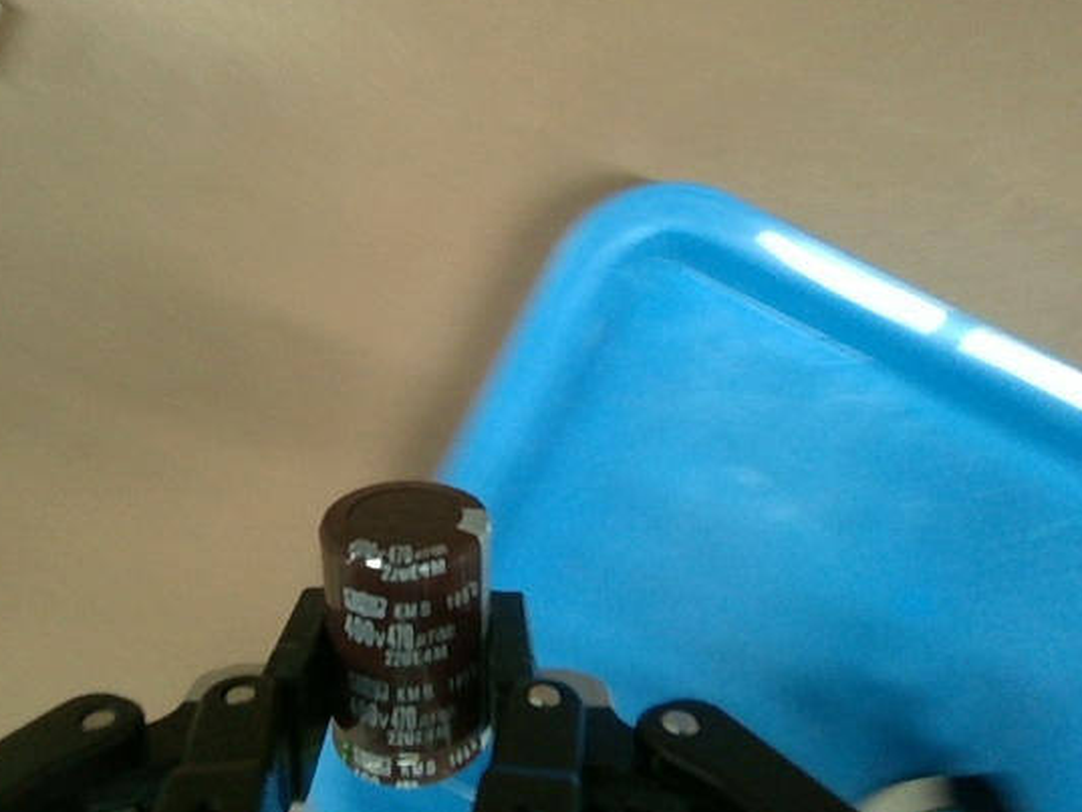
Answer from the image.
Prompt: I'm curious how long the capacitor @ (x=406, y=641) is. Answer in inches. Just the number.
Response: 2.0

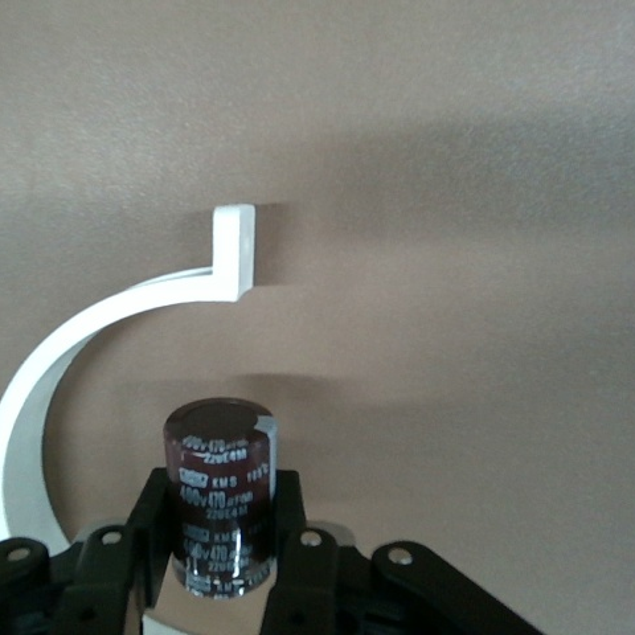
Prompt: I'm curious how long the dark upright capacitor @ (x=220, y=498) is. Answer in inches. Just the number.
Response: 2.1

